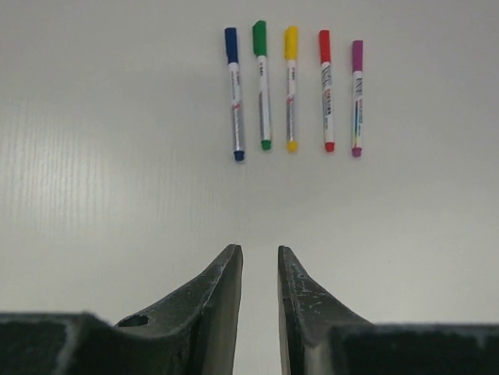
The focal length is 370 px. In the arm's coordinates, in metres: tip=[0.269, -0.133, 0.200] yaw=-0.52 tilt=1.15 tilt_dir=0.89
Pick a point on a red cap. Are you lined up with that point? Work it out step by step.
Red cap: pixel (325, 34)
Going straight down, the gripper lands at: (209, 281)
Offset right in the image ≈ 0.113 m
Offset up in the image ≈ 0.272 m
Image right, in the arm's axes = (cos(yaw), sin(yaw)) = (cos(-0.52), sin(-0.52)) = (0.868, -0.497)
Image up, in the arm's axes = (-sin(yaw), cos(yaw)) = (0.497, 0.868)
Move = offset right · image right + offset up · image up = 0.113 · (0.868, -0.497) + 0.272 · (0.497, 0.868) = (0.233, 0.180) m
New position = tip + move = (0.269, -0.133) + (0.233, 0.180) = (0.502, 0.047) m
Distance to move = √(0.233² + 0.180²) = 0.294 m
Lined up (within 0.02 m)? 0.294 ≥ 0.02, so no
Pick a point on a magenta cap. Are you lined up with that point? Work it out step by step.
Magenta cap: pixel (358, 45)
Going straight down, the gripper lands at: (209, 281)
Offset right in the image ≈ 0.154 m
Offset up in the image ≈ 0.268 m
Image right, in the arm's axes = (cos(yaw), sin(yaw)) = (cos(-0.52), sin(-0.52)) = (0.868, -0.497)
Image up, in the arm's axes = (-sin(yaw), cos(yaw)) = (0.497, 0.868)
Move = offset right · image right + offset up · image up = 0.154 · (0.868, -0.497) + 0.268 · (0.497, 0.868) = (0.267, 0.156) m
New position = tip + move = (0.269, -0.133) + (0.267, 0.156) = (0.536, 0.023) m
Distance to move = √(0.267² + 0.156²) = 0.309 m
Lined up (within 0.02 m)? 0.309 ≥ 0.02, so no
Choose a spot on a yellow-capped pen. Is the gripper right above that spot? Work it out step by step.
Yellow-capped pen: pixel (291, 34)
Going straight down, the gripper lands at: (209, 281)
Offset right in the image ≈ 0.073 m
Offset up in the image ≈ 0.262 m
Image right, in the arm's axes = (cos(yaw), sin(yaw)) = (cos(-0.52), sin(-0.52)) = (0.868, -0.497)
Image up, in the arm's axes = (-sin(yaw), cos(yaw)) = (0.497, 0.868)
Move = offset right · image right + offset up · image up = 0.073 · (0.868, -0.497) + 0.262 · (0.497, 0.868) = (0.194, 0.191) m
New position = tip + move = (0.269, -0.133) + (0.194, 0.191) = (0.463, 0.058) m
Distance to move = √(0.194² + 0.191²) = 0.272 m
Lined up (within 0.02 m)? 0.272 ≥ 0.02, so no
